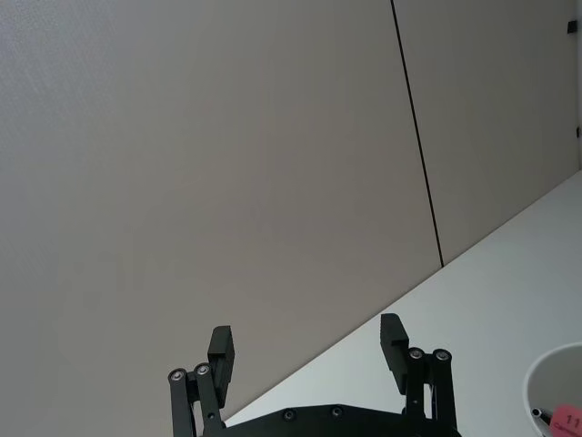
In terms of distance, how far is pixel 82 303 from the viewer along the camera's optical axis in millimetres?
288

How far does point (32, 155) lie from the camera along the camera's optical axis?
260 mm

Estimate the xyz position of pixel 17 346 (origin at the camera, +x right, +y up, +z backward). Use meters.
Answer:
(-0.209, -0.101, -0.270)

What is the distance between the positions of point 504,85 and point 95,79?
0.546m

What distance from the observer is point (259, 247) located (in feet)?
1.189

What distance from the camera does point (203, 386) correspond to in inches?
5.72

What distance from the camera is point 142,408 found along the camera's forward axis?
0.323m

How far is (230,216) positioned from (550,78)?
60.2 cm

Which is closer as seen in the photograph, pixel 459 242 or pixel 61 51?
pixel 61 51

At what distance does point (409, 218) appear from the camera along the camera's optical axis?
0.466 meters

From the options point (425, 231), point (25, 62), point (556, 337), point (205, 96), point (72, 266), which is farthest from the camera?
point (425, 231)

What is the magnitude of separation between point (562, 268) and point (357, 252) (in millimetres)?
266

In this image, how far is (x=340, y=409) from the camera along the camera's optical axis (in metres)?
0.114

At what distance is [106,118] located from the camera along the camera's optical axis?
0.281 meters

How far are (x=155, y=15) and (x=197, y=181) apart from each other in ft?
0.458

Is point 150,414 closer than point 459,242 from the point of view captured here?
Yes

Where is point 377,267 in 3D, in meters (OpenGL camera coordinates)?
(0.107, -0.067, -0.447)

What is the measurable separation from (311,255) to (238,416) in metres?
0.182

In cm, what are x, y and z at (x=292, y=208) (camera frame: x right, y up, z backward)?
(0.0, 0.5, -37.6)

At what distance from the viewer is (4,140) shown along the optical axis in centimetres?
25.1

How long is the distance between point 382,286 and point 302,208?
161 mm

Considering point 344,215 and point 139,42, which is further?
point 344,215

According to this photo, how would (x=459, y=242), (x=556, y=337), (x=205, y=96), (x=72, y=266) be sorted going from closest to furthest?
(x=72, y=266)
(x=205, y=96)
(x=556, y=337)
(x=459, y=242)
